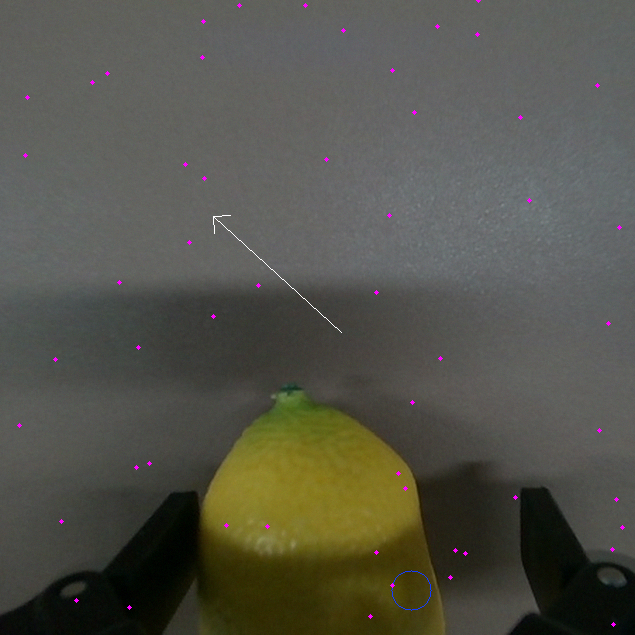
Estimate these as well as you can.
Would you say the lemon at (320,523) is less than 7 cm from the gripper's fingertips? yep
